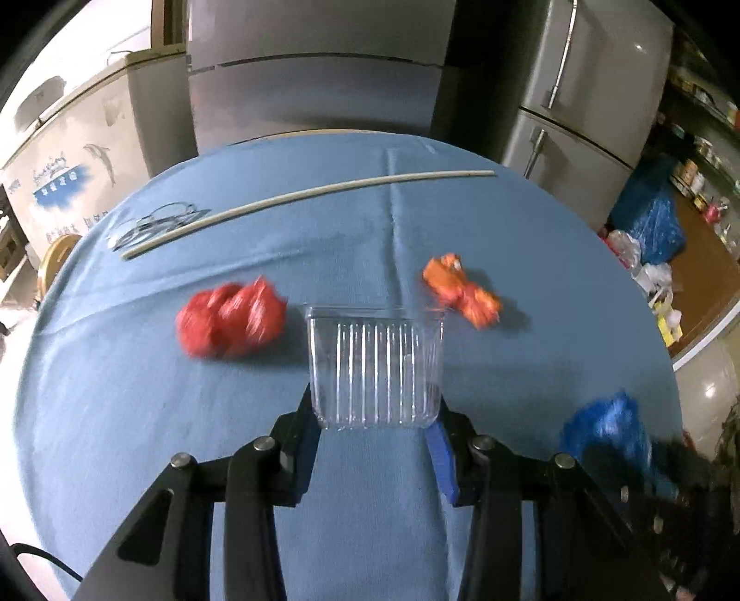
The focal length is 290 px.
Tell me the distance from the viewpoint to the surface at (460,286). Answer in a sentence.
The picture puts the surface at (460,286) at a depth of 211 millimetres.
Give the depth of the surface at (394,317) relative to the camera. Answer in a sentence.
From the viewpoint of this photo, the surface at (394,317) is 100 millimetres away.
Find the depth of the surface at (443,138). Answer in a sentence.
Seen from the camera, the surface at (443,138) lies at a depth of 1116 millimetres.
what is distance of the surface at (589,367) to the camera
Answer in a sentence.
In this image, the depth of the surface at (589,367) is roughly 207 millimetres.
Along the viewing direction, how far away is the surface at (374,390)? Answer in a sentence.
Measured from the camera, the surface at (374,390) is 95 millimetres away.
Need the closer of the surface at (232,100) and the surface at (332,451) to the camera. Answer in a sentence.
Looking at the surface at (232,100) and the surface at (332,451), the camera sits closer to the surface at (332,451).
